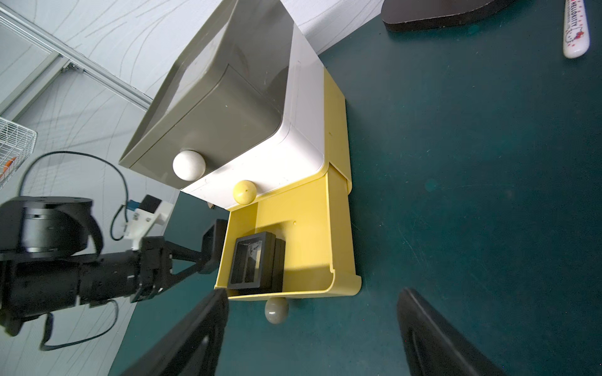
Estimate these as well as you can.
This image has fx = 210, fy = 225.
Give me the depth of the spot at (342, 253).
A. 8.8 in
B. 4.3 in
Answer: A. 8.8 in
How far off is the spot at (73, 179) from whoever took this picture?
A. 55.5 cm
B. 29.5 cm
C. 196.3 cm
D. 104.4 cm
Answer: A. 55.5 cm
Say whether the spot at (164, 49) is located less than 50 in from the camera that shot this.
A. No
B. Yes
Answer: B. Yes
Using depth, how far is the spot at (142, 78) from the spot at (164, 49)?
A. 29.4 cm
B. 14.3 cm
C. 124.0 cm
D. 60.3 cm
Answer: B. 14.3 cm
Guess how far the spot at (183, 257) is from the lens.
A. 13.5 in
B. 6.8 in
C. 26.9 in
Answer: A. 13.5 in
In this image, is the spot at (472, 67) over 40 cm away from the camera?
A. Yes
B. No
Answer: B. No
